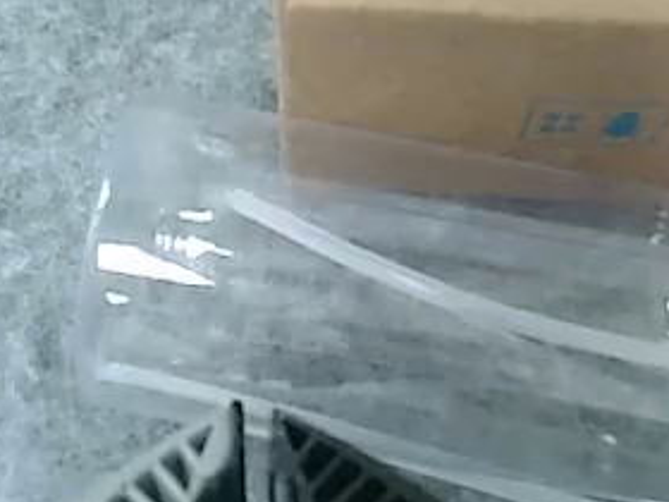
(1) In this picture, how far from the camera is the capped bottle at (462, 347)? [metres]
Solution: approximately 0.150 metres
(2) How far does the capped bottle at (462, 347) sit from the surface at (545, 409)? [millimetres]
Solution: approximately 15 millimetres
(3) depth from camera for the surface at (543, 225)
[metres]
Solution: approximately 0.150 metres
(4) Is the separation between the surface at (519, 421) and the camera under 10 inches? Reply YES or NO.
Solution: YES
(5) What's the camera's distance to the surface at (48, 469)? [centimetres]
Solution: approximately 15.5 centimetres
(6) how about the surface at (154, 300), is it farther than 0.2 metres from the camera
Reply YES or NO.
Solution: NO
